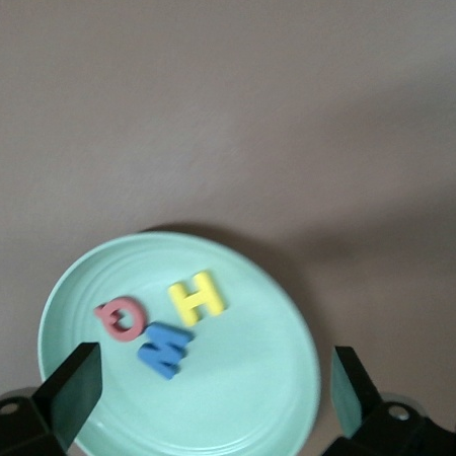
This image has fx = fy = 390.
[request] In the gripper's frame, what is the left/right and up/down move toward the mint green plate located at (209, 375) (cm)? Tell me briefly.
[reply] Go 1.4 centimeters left and 6.4 centimeters down.
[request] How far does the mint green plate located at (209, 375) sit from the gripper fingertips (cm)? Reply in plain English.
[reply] Distance from the fingertips to the mint green plate located at (209, 375): 13.3 centimeters.
